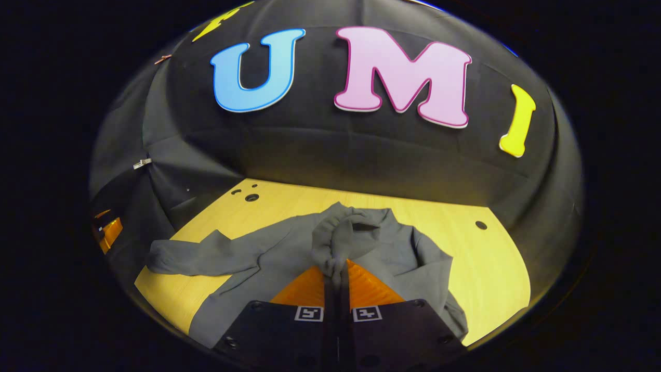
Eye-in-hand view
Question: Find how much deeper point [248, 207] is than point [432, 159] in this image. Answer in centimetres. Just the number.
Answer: 7.9

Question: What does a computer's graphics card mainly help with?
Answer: Drawing images on the screen

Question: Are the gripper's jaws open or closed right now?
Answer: Closed, or nearly so

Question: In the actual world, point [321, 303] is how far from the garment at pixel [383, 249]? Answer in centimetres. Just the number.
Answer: 31.1

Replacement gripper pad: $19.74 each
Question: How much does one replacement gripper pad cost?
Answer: One replacement gripper pad costs $19.74.

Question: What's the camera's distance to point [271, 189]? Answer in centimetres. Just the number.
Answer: 60.8

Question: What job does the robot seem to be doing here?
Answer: Handling or folding clothing

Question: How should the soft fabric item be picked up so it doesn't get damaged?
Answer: Pinch it gently, without yanking

